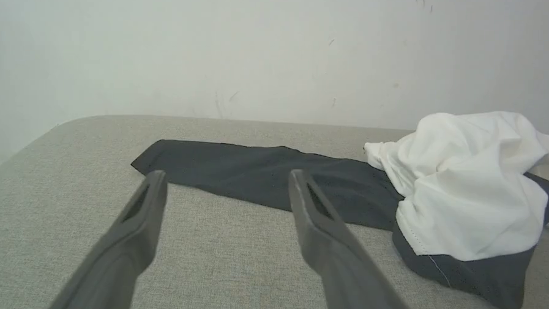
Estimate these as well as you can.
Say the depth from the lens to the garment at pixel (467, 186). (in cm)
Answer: The depth is 26.4 centimeters.
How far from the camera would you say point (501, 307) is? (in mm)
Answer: It's 250 millimeters away.
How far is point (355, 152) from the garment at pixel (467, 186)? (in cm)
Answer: Straight line: 17.7 centimeters.
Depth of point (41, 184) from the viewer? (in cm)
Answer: That's 32.9 centimeters.
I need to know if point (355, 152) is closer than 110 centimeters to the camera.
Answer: yes
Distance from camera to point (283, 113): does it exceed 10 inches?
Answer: yes
